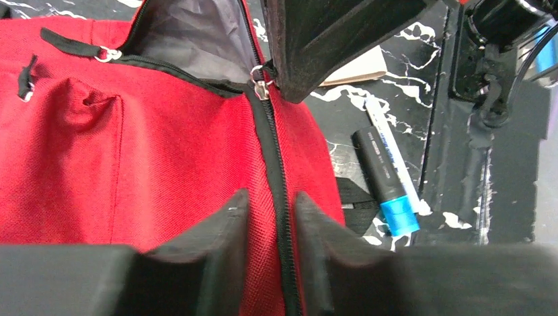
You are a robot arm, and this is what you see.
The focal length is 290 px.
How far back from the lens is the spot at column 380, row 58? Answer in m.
I'd estimate 0.302 metres.
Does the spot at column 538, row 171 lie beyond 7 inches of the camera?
Yes
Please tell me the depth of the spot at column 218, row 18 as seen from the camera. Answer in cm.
Roughly 24.6 centimetres from the viewpoint.
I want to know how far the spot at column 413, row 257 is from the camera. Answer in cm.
It's roughly 3.2 centimetres from the lens.
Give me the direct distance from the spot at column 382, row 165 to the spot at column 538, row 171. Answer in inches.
~7.1 inches
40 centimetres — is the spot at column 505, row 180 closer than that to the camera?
Yes
